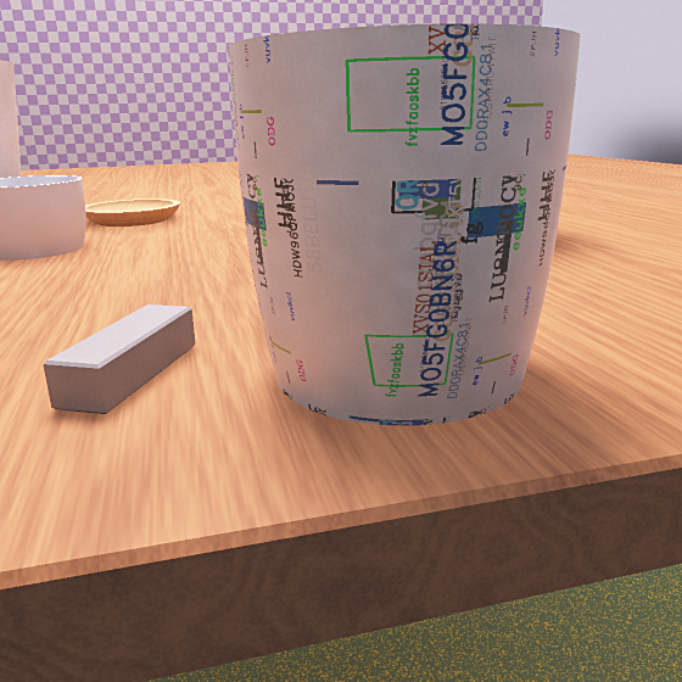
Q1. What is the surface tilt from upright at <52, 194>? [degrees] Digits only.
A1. 1

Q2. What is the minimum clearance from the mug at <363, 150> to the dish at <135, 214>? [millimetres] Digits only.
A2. 221

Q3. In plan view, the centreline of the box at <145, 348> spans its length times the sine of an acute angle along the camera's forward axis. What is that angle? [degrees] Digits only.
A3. 76

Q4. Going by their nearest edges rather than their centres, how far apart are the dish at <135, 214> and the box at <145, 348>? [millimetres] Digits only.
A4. 239

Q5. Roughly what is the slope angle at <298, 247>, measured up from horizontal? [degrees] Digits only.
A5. 86

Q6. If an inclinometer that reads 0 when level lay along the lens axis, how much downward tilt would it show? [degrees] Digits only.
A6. 20

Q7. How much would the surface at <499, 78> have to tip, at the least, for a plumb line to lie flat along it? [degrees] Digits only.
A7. 0

